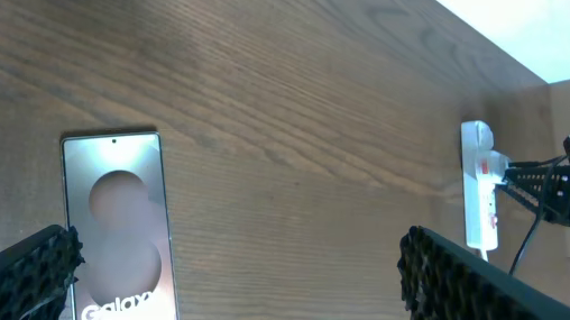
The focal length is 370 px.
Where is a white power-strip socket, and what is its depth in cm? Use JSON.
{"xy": [486, 163], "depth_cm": 56.6}
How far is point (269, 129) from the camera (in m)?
0.392
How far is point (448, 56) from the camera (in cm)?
64.1
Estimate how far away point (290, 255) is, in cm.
37.9
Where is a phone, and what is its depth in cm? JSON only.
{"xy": [115, 184], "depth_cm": 28.7}
